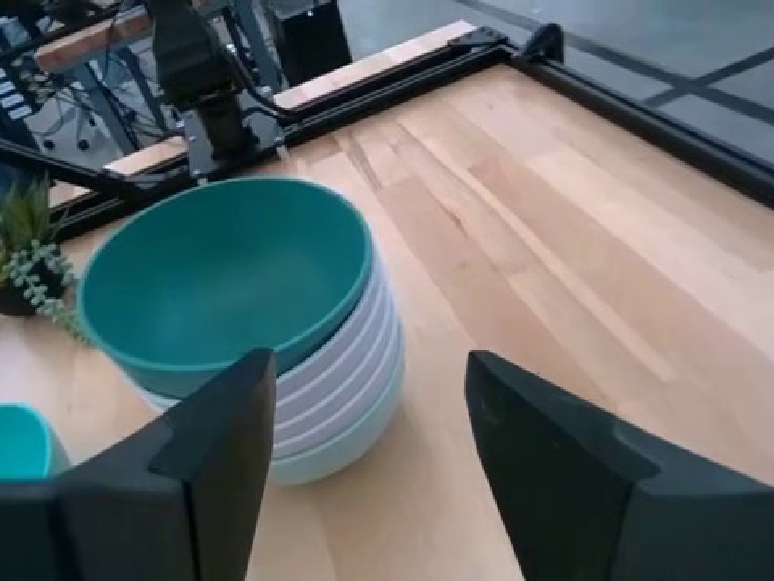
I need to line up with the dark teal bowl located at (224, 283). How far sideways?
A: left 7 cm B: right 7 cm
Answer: A
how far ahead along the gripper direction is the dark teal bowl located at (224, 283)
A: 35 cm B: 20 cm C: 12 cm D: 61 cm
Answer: B
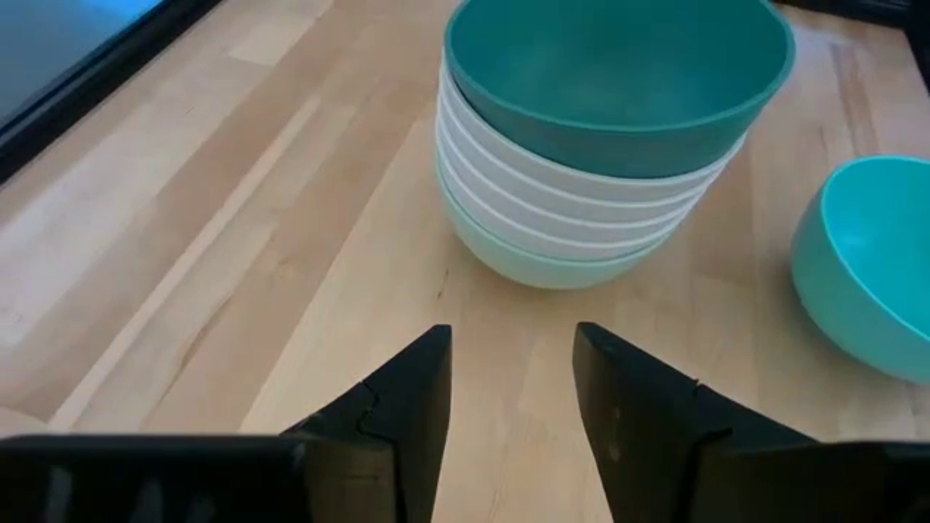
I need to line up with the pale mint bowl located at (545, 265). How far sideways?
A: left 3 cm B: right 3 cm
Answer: B
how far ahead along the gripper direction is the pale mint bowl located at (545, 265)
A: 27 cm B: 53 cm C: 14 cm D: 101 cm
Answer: C
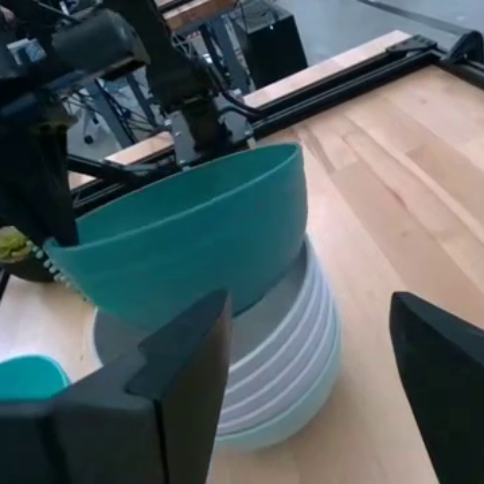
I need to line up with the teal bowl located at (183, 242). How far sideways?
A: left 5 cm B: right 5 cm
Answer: A
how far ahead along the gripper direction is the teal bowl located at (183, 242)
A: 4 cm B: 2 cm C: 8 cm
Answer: C
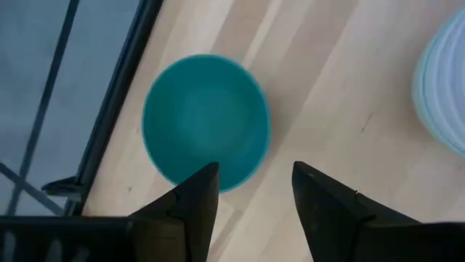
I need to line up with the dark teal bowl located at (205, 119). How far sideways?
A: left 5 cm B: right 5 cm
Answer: A
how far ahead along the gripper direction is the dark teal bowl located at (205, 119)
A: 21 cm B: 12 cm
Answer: A
